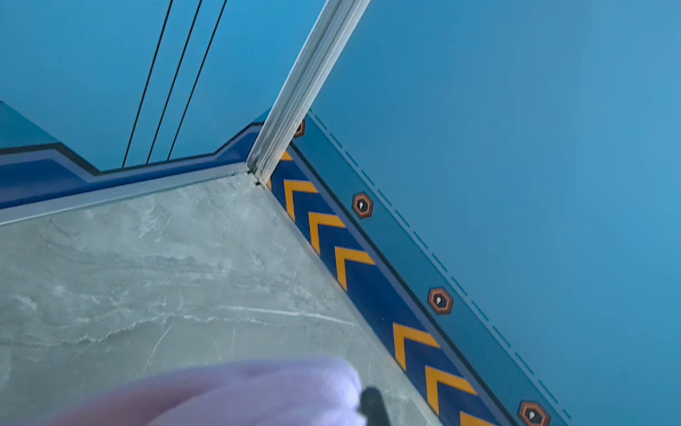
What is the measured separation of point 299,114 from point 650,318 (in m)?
0.602

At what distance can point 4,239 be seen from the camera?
507 mm

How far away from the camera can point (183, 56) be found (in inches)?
21.77

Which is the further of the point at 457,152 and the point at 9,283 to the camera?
the point at 457,152

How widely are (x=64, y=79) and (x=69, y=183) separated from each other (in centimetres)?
16.7

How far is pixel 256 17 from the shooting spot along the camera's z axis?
1.903 feet

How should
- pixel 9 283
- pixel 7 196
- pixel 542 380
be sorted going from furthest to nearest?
pixel 542 380 > pixel 7 196 > pixel 9 283

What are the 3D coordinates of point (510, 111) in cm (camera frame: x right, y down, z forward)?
(23.3, -13.3, 55.4)

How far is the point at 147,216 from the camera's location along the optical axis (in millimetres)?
627

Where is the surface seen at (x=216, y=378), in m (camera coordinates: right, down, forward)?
(-0.028, 0.035, 0.100)

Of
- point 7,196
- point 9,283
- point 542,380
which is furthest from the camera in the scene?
point 542,380

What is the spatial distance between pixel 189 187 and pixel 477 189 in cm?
46.2

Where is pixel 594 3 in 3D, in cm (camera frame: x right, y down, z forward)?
(30.3, -23.3, 46.5)

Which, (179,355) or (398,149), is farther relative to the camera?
(398,149)

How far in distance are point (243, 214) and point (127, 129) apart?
22.1 centimetres

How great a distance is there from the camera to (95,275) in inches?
21.11

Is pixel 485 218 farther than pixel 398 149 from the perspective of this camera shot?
No

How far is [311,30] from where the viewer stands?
677mm

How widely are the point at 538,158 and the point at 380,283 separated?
1.103 feet

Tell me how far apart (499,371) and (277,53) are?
0.584 m

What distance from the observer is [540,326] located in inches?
23.55

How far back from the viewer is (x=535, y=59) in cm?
51.9

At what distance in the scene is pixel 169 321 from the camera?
0.548 metres
